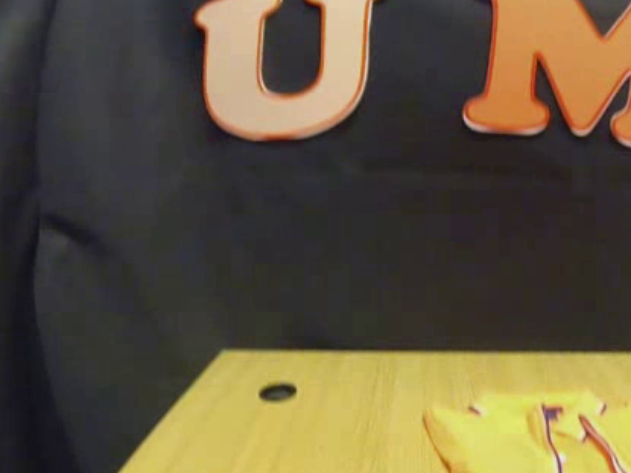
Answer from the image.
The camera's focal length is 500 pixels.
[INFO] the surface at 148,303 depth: 79 centimetres
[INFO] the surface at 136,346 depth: 78 centimetres
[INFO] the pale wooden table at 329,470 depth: 46 centimetres
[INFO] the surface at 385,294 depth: 76 centimetres
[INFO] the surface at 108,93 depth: 76 centimetres
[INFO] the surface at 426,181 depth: 71 centimetres
